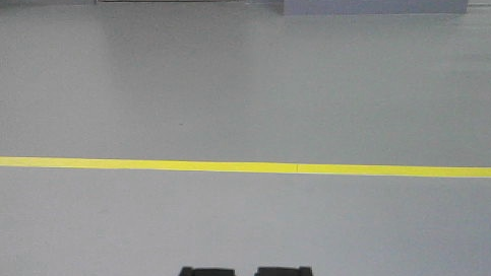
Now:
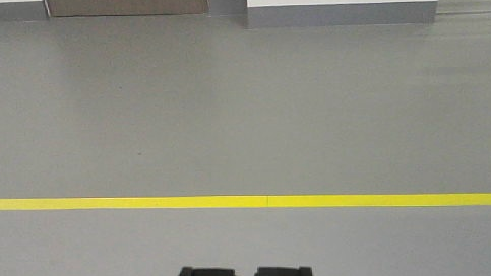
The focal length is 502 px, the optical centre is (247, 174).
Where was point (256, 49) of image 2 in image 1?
[291, 34]
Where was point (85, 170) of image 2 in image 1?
[131, 137]
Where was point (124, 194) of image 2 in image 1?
[166, 158]
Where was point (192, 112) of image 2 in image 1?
[229, 89]
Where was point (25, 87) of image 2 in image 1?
[75, 64]
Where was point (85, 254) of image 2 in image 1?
[131, 206]
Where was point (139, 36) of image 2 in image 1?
[180, 20]
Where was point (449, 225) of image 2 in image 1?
[468, 194]
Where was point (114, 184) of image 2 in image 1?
[157, 149]
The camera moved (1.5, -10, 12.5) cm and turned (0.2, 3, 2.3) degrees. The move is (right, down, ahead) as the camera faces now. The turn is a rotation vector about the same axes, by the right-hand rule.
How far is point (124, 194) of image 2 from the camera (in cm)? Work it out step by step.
Same point in image 1: (166, 158)
Lens distortion: small
With the camera's turn undone = (166, 158) rotated by (-0.2, -3, -2.3) degrees = (138, 163)
Disparity in y = 163 - 194 = -31 px
Pixels from centre = 163 - 174 = -11 px
Depth = (focal length * move down - pixels from centre * move ahead) / disparity = (502 * (-10) - (-11) * 12.5) / (-31) = (-5020 - (-137.5)) / (-31) = -4882.5 / (-31) = 157.5 cm
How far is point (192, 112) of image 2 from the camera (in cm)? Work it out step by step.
Same point in image 1: (229, 89)
Lens distortion: small
With the camera's turn undone = (229, 89) rotated by (-0.2, -3, -2.3) degrees = (199, 92)
Disparity in y = 92 - 112 = -20 px
Pixels from centre = 92 - 174 = -82 px
Depth = (focal length * move down - pixels from centre * move ahead) / disparity = (502 * (-10) - (-82) * 12.5) / (-20) = (-5020 - (-1025)) / (-20) = -3995 / (-20) = 199.8 cm
